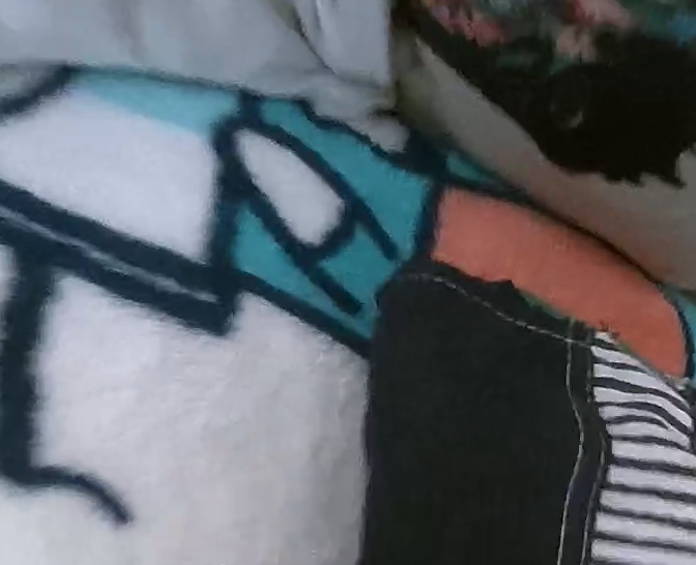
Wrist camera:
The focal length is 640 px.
Q1. What's the spatial distance between the surface at (x=319, y=75) and the point at (x=462, y=549), in mm? Format: JSON
A1. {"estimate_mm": 143}

Q2. Distance from the surface at (x=237, y=95) to the surface at (x=125, y=226), in mm? Format: JSON
A2. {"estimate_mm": 56}

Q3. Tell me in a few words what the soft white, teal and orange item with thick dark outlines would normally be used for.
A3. Probably as a blanket or bed cover

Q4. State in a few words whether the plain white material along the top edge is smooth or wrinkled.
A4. Wrinkled

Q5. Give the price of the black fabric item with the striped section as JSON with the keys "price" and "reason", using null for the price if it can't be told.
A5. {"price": null, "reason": "The photo doesn't show what it cost."}

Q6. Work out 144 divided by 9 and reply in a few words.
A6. 16

